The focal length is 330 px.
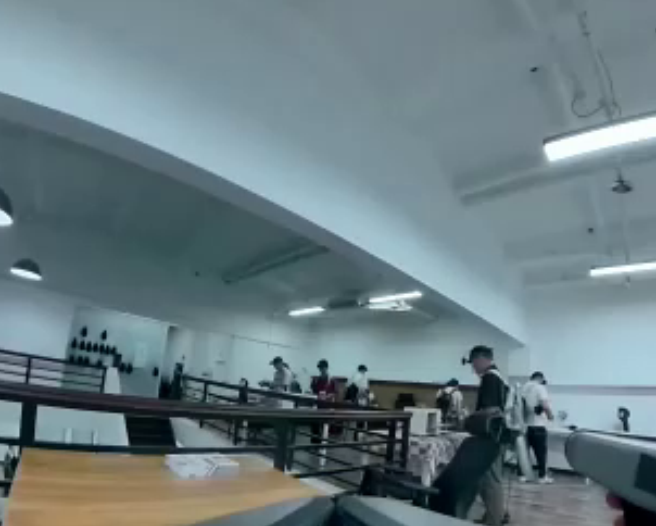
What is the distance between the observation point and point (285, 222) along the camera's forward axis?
2372mm

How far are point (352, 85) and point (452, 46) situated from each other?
0.940 meters

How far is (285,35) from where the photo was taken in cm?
249.2

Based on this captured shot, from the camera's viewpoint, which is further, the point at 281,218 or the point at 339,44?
the point at 339,44

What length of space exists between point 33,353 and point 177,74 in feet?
21.666

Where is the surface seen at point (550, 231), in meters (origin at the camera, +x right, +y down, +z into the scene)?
(3.401, -0.613, 4.591)

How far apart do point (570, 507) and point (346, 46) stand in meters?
5.776

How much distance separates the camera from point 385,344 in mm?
6764

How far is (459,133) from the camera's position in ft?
11.482

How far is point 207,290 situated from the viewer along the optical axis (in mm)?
7196

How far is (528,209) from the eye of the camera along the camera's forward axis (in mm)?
4266

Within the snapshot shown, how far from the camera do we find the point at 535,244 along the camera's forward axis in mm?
4978

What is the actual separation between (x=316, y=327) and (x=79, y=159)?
17.007ft

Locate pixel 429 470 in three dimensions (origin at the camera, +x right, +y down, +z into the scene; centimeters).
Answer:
(94.4, 187.4, 254.4)

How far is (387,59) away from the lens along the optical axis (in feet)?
9.377

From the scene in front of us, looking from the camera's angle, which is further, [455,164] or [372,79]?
[455,164]

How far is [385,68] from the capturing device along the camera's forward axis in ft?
9.633

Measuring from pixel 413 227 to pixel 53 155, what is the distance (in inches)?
192.83

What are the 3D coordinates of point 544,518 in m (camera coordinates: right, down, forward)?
(2.557, 2.827, 2.637)

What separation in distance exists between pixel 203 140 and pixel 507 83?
106.71 inches

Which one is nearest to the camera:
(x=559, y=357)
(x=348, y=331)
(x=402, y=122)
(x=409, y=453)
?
(x=409, y=453)

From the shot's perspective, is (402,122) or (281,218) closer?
(281,218)

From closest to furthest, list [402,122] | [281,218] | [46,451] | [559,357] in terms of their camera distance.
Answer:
[46,451] → [281,218] → [402,122] → [559,357]
